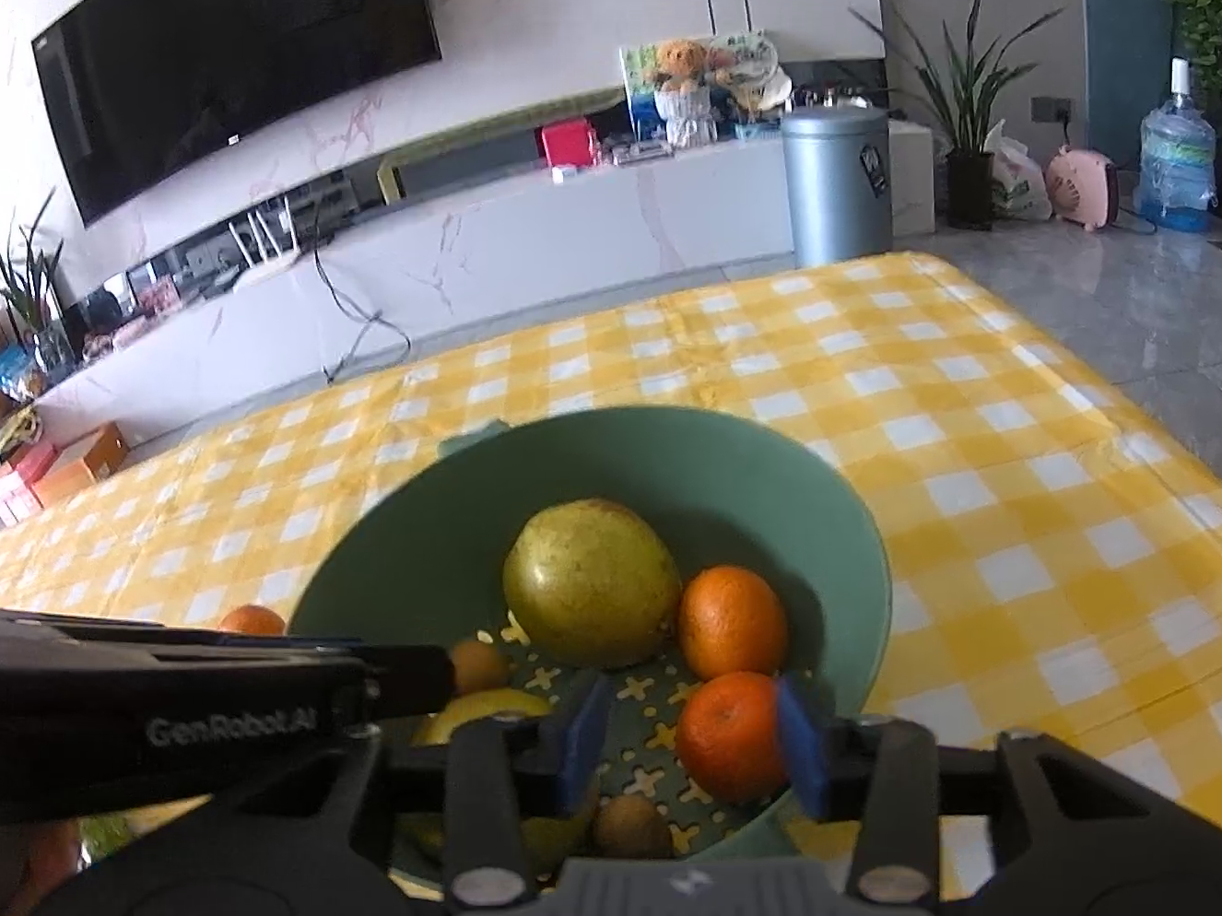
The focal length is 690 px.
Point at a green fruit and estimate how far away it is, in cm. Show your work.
Pixel: (593, 587)
Edges: (519, 535), (667, 634)
Apparent span = √((667 − 519)² + (634 − 535)²) = 178 px
Physical span ≈ 6.8 cm
Depth = focal length × physical span ÷ apparent span = 690 × 6.8 ÷ 178 = 26.4 cm
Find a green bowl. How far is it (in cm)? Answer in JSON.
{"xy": [731, 491], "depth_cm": 27.1}
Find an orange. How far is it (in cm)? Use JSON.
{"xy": [726, 749], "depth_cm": 20.6}
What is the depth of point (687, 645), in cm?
25.1
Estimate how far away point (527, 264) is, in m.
1.616
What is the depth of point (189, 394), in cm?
158.2
